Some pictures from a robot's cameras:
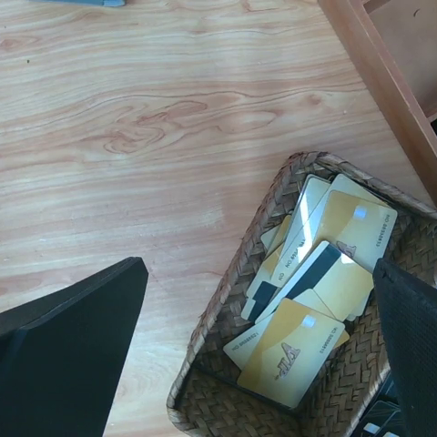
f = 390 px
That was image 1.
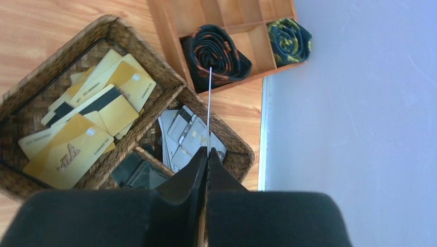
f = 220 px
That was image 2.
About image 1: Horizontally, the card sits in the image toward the right.
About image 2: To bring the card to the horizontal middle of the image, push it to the right.
